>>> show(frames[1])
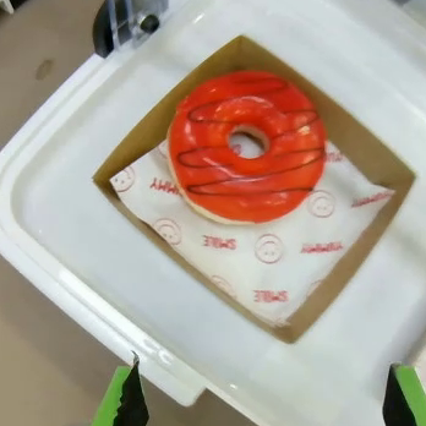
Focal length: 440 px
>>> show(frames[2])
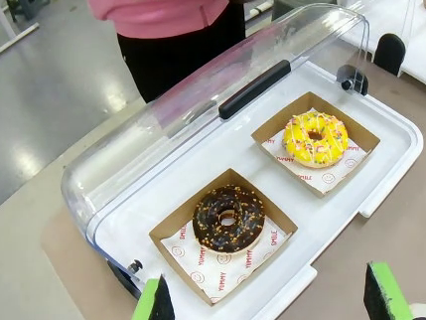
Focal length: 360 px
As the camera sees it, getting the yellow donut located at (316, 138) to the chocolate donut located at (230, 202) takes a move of 0.120m to the left, 0.087m down and 0.056m back.
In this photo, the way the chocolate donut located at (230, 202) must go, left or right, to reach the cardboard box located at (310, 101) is right.
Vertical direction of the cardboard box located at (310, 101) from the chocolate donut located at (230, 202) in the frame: up
